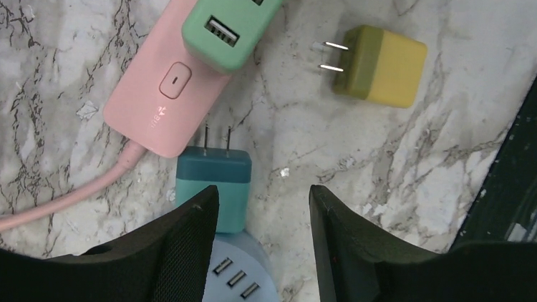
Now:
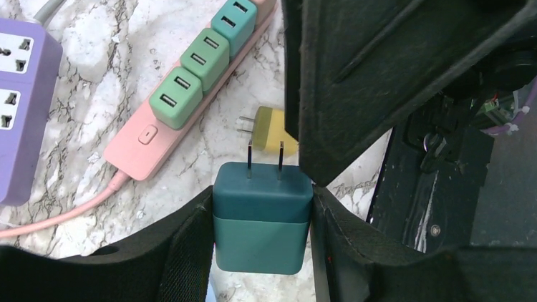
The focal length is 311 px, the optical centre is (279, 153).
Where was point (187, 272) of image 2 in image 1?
on the gripper
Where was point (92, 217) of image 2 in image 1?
[102, 201]
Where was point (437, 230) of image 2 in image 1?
out of view
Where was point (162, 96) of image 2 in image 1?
[210, 22]
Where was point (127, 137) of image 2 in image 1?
[141, 87]
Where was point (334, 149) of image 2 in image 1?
moved
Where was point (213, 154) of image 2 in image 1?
[275, 102]
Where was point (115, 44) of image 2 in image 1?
out of view
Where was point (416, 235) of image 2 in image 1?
[533, 211]
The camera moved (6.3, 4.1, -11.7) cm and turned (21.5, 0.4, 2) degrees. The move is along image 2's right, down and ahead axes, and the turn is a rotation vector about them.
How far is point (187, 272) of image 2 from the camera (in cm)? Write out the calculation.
Same point in image 1: it moves with the camera, so can't triangulate
Depth by eye ≈ 8.8 cm
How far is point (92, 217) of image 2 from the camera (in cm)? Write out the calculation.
Same point in image 1: (102, 201)
Lens distortion: small
Corrected for the turn = (102, 201) rotated by (-21.5, -0.4, -2) degrees = (77, 343)
Parallax in y = 343 - 217 = 126 px
Pixels from centre = 343 - 153 = 190 px
Depth = (focal length · move down - pixels from centre · move ahead) / parallax = (311 · 4.1 - 190 · (-11.7)) / 126 = (1275.1 - (-2223)) / 126 = 3498.1 / 126 = 27.8 cm
